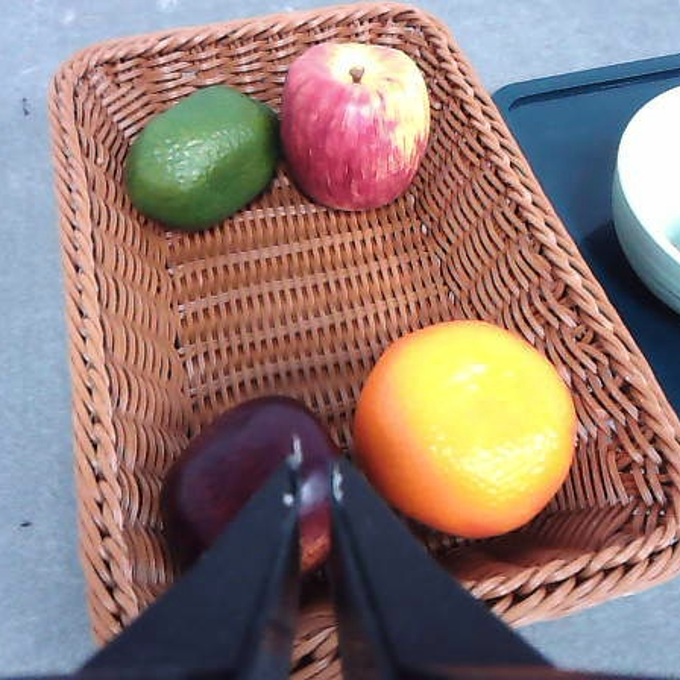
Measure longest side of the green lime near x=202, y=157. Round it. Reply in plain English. In real life, the green lime near x=202, y=157 is about 8 cm long.
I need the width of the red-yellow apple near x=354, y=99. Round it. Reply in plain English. The true width of the red-yellow apple near x=354, y=99 is 7 cm.
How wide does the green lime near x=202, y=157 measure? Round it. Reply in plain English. The green lime near x=202, y=157 is approximately 5 cm in width.
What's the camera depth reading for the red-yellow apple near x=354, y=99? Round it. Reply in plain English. From where the picture was taken, the red-yellow apple near x=354, y=99 is about 30 cm away.
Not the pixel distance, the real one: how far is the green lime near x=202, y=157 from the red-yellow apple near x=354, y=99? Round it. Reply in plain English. Taking depth into account, the green lime near x=202, y=157 and the red-yellow apple near x=354, y=99 are 7 cm apart.
